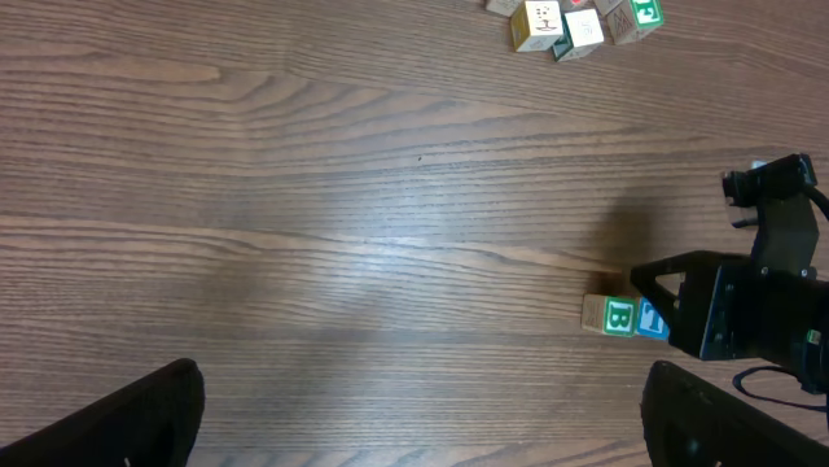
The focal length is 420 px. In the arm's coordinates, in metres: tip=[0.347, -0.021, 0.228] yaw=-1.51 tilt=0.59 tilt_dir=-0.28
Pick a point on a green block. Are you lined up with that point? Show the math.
Green block: pixel (609, 315)
Going straight down, the gripper lands at: (347, 305)
Error right in the picture ≈ 0.210 m
Error up in the picture ≈ -0.009 m
Picture right, in the arm's axes = (cos(yaw), sin(yaw)) = (cos(-1.51), sin(-1.51)) = (0.061, -0.998)
Picture up, in the arm's axes = (-sin(yaw), cos(yaw)) = (0.998, 0.061)
Move = error right · picture right + error up · picture up = 0.210 · (0.061, -0.998) + (-0.009) · (0.998, 0.061) = (0.004, -0.210) m
Goal = tip + move = (0.347, -0.021) + (0.004, -0.210) = (0.351, -0.231) m
Distance to move = √(0.004² + (-0.210)²) = 0.210 m
Lined up (within 0.02 m)? 0.210 ≥ 0.02, so no
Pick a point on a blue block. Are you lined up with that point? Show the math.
Blue block: pixel (650, 322)
Going straight down, the gripper lands at: (347, 305)
Error right in the picture ≈ 0.244 m
Error up in the picture ≈ -0.014 m
Picture right, in the arm's axes = (cos(yaw), sin(yaw)) = (cos(-1.51), sin(-1.51)) = (0.061, -0.998)
Picture up, in the arm's axes = (-sin(yaw), cos(yaw)) = (0.998, 0.061)
Move = error right · picture right + error up · picture up = 0.244 · (0.061, -0.998) + (-0.014) · (0.998, 0.061) = (0.001, -0.244) m
Goal = tip + move = (0.347, -0.021) + (0.001, -0.244) = (0.348, -0.265) m
Distance to move = √(0.001² + (-0.244)²) = 0.244 m
Lined up (within 0.02 m)? 0.244 ≥ 0.02, so no
